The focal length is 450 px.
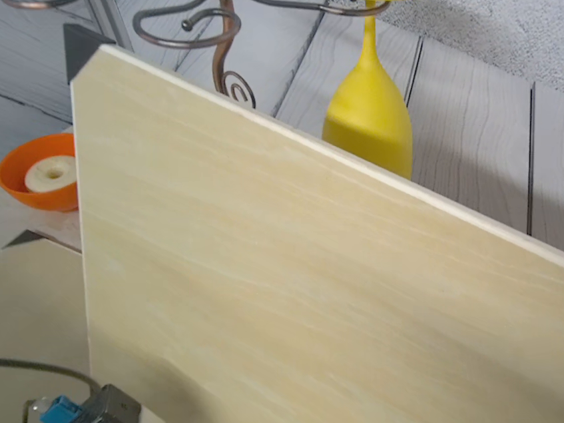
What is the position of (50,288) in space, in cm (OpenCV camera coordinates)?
(-24.8, 8.3, 60.3)

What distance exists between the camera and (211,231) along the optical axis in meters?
0.257

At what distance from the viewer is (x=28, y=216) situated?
2.263ft

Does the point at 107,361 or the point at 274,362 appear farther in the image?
the point at 107,361

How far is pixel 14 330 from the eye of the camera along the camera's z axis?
1.878 feet

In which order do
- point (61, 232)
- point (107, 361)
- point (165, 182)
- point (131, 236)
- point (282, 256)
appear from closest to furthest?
1. point (282, 256)
2. point (165, 182)
3. point (131, 236)
4. point (107, 361)
5. point (61, 232)

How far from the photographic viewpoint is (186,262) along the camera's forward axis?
28.1cm

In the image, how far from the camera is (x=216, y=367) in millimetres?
301

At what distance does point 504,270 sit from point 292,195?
0.326 ft

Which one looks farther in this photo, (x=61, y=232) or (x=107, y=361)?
(x=61, y=232)

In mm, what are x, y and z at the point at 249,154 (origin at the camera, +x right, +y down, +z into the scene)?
(-12, -24, 219)

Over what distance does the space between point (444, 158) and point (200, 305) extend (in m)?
0.320

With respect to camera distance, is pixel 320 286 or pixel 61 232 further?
pixel 61 232

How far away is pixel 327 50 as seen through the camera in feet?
1.963

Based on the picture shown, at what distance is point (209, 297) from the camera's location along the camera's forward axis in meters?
0.280

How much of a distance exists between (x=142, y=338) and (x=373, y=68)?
0.801 ft

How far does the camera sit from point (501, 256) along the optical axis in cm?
15.3

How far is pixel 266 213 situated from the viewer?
226mm

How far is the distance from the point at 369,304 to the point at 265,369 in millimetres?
95

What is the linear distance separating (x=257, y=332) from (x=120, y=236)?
0.344ft

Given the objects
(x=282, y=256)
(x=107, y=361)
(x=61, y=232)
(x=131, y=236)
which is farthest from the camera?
(x=61, y=232)

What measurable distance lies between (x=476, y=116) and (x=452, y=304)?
14.78 inches

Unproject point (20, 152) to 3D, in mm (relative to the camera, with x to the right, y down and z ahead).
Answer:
(-315, -69, 696)
